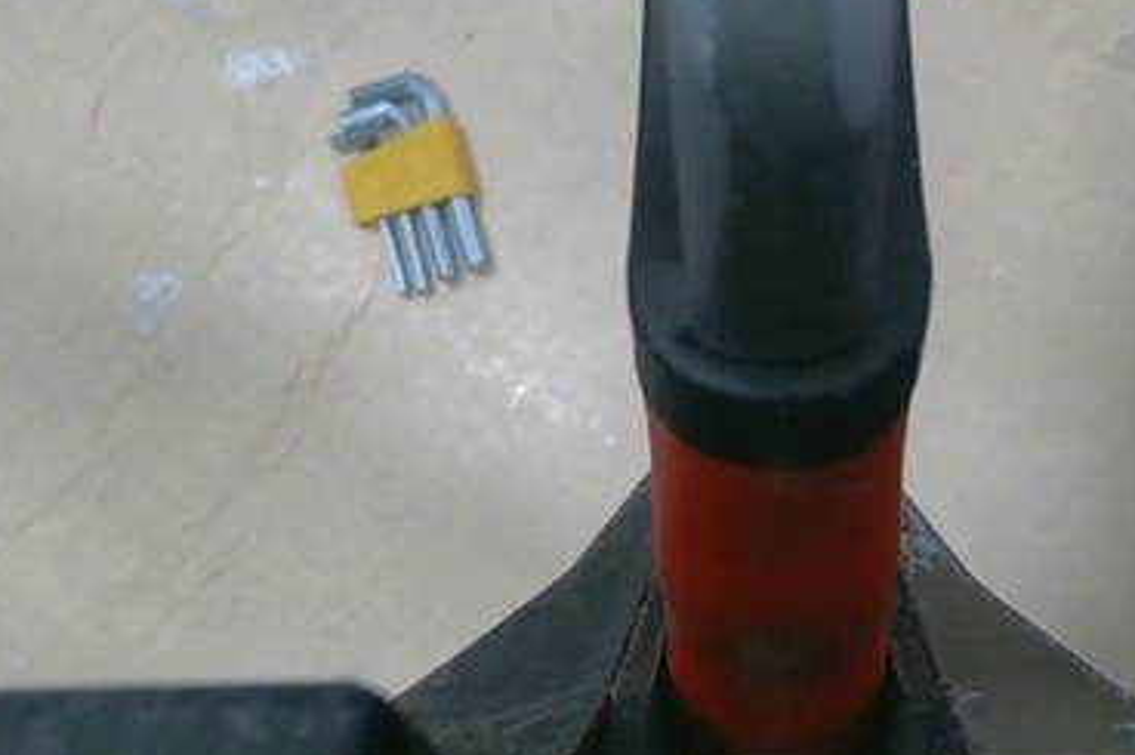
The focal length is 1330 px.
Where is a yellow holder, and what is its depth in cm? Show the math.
Position in the image: (414, 171)
Edges: (344, 188), (466, 152)
Apparent size = sqrt((466 - 344)^2 + (188 - 152)^2) = 127 px
Real size ≈ 3.4 cm
Depth = focal length * real size / apparent size = 1330 * 3.4 / 127 = 35.6 cm
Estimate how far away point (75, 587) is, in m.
0.343
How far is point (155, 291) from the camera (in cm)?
36.1
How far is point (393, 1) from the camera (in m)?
0.376
